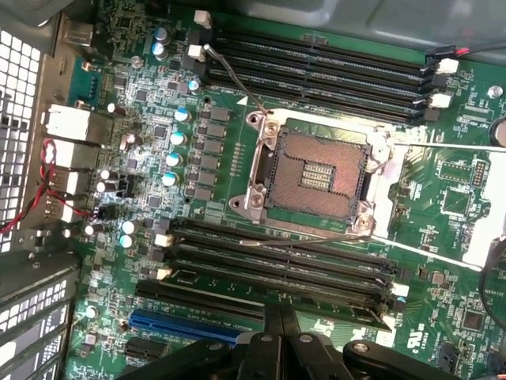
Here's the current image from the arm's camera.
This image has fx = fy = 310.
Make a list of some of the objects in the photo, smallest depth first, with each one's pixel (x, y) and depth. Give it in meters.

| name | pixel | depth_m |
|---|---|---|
| red and black cable | [459, 52] | 0.184 |
| red and black cable | [47, 170] | 0.187 |
| green computer motherboard | [439, 194] | 0.201 |

